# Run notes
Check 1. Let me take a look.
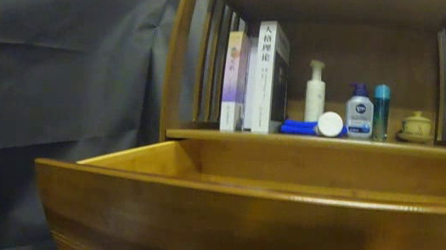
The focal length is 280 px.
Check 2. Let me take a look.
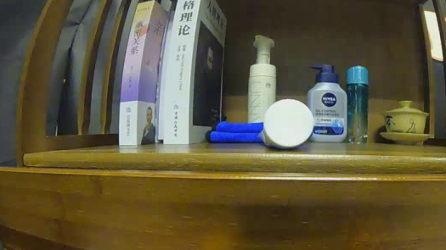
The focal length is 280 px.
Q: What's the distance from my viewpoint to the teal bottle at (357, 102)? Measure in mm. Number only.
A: 391
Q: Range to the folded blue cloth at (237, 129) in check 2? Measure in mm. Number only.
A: 362
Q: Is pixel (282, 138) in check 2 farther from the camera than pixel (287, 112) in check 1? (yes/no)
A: No
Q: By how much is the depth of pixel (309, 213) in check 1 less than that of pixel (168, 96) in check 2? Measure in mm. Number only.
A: 220
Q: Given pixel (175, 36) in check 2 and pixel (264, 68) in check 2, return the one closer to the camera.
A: pixel (175, 36) in check 2
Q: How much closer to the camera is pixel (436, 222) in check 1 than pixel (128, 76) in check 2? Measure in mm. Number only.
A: 258
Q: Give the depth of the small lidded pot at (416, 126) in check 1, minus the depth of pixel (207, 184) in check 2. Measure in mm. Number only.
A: 370
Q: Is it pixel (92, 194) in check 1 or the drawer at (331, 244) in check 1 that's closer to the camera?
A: drawer at (331, 244) in check 1
